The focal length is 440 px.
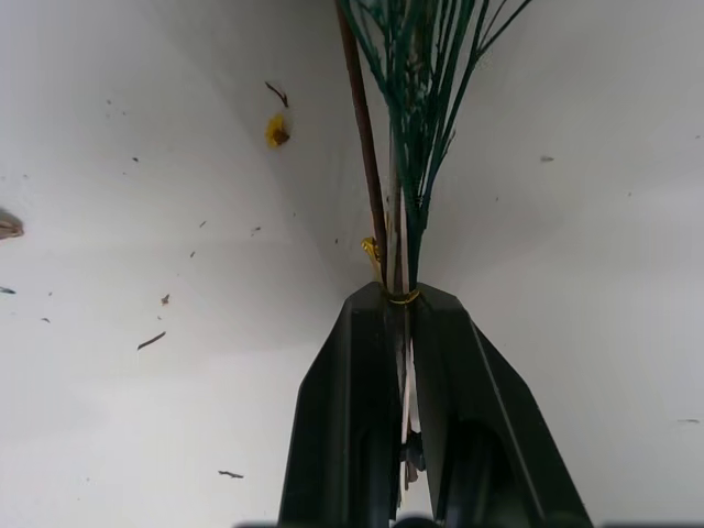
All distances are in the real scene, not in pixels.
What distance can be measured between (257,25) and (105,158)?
0.044 m

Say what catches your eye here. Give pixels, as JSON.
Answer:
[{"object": "thin gold wire tie", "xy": [398, 298]}]

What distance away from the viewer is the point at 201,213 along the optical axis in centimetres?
10.1

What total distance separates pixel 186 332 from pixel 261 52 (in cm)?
6.9

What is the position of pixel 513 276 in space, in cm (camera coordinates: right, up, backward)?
(4.3, -0.3, -11.5)

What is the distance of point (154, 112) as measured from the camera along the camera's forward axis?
9.3cm

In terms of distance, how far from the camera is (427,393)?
0.077 m

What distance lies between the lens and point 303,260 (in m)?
0.107

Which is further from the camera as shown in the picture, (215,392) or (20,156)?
(215,392)

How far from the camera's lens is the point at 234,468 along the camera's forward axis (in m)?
0.124

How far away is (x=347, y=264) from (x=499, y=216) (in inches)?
1.58

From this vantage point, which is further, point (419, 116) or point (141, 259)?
point (141, 259)

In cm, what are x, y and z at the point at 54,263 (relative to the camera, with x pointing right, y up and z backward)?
(-7.1, 0.1, -10.2)

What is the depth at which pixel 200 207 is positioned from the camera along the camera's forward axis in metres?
0.101

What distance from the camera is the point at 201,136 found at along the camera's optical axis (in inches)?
3.78

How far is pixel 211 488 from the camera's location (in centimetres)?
12.5
